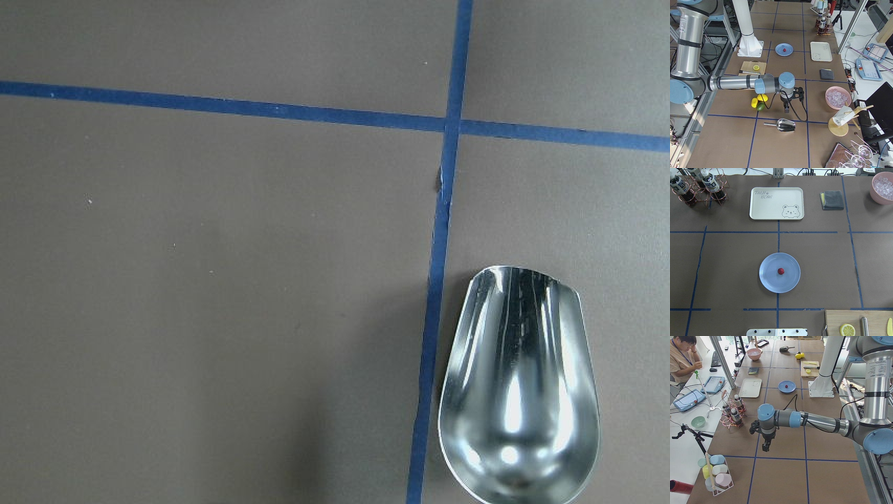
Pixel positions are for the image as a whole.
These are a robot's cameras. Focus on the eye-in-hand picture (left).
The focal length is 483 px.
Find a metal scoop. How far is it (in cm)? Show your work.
Pixel: (518, 394)
Edge pixels: (443, 385), (594, 385)
Size in the image = 594 - 443 = 151 px
Real size ≈ 9.6 cm
Depth = focal length * real size / size in the image = 483 * 9.6 / 151 = 30.7 cm
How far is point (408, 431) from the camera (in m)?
0.337
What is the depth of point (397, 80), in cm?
33.6
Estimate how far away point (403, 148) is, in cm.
33.6
